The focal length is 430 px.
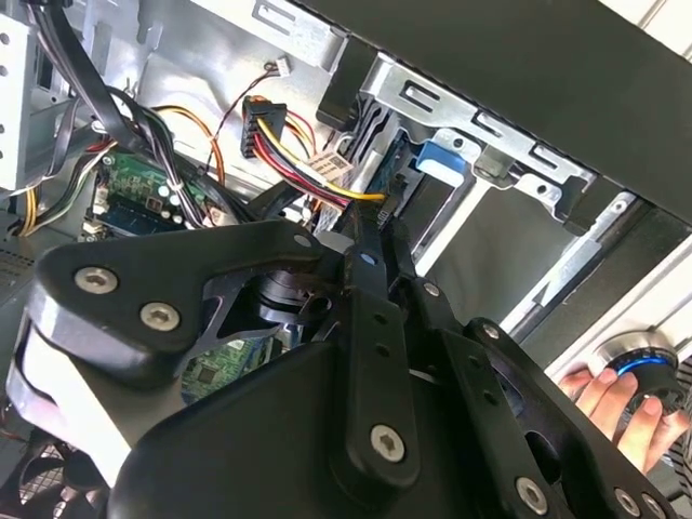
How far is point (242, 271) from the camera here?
9.3cm

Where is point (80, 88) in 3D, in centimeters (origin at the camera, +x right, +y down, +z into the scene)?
(-10.6, -6.8, 17.1)

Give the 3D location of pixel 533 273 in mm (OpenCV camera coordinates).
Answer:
(85, 7, 193)

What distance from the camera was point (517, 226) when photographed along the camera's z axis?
0.752 ft

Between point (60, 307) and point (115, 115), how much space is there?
0.481ft

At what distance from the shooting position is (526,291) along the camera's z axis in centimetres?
17.2

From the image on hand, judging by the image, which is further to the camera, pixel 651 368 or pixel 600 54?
pixel 651 368

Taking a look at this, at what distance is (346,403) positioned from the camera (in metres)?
0.07

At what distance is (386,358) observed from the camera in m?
0.08

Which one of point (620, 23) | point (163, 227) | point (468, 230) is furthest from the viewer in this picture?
point (163, 227)

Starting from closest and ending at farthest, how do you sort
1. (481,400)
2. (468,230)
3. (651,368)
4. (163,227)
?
(481,400) < (468,230) < (163,227) < (651,368)

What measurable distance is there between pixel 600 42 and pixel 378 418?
115mm

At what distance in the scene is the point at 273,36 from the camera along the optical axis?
0.12m

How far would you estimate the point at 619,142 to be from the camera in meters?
0.13

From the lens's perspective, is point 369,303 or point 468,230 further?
point 468,230

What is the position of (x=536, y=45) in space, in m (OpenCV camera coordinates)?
(0.052, -0.057, 0.115)

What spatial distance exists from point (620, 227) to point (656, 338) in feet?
1.03

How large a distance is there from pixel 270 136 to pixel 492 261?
5.75 inches

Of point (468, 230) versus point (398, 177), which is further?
point (468, 230)

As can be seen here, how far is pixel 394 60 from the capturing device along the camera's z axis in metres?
0.12

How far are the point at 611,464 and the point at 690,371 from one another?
0.47 m

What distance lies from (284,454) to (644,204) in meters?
0.14

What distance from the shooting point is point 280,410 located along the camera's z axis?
0.225 feet
